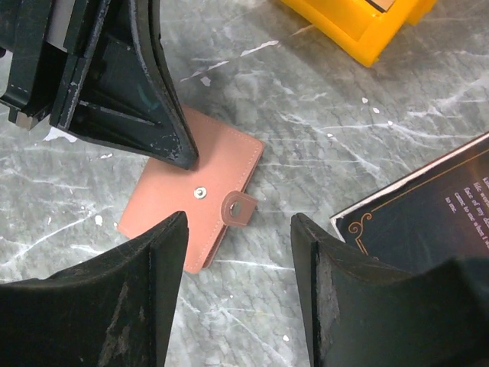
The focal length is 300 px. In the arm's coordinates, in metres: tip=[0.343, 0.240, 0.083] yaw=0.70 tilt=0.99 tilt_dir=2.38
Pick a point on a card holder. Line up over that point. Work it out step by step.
Card holder: pixel (208, 191)
Spot straight below the gripper: (263, 214)
Gap right in the picture: about -0.037 m
Gap up in the picture: about 0.017 m
Picture right, in the arm's axes = (cos(yaw), sin(yaw)) = (cos(0.70), sin(0.70)) = (0.765, 0.644)
Picture up, in the arm's axes = (-sin(yaw), cos(yaw)) = (-0.644, 0.765)
Move = gap right * picture right + gap up * picture up = -0.037 * (0.765, 0.644) + 0.017 * (-0.644, 0.765) = (-0.039, -0.011) m
New position = tip + move = (0.343, 0.240) + (-0.039, -0.011) = (0.304, 0.229) m
Distance to move = sqrt((-0.039)^2 + (-0.011)^2) = 0.041 m
Lined up before the move (within 0.02 m)? 0.041 >= 0.02, so no
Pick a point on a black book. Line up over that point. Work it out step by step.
Black book: pixel (426, 219)
Spot straight below the gripper: (263, 214)
Gap right in the picture: about 0.106 m
Gap up in the picture: about -0.003 m
Picture right, in the arm's axes = (cos(yaw), sin(yaw)) = (cos(0.70), sin(0.70)) = (0.765, 0.644)
Picture up, in the arm's axes = (-sin(yaw), cos(yaw)) = (-0.644, 0.765)
Move = gap right * picture right + gap up * picture up = 0.106 * (0.765, 0.644) + (-0.003) * (-0.644, 0.765) = (0.083, 0.066) m
New position = tip + move = (0.343, 0.240) + (0.083, 0.066) = (0.426, 0.306) m
Distance to move = sqrt(0.083^2 + 0.066^2) = 0.106 m
Lined up before the move (within 0.02 m)? 0.106 >= 0.02, so no
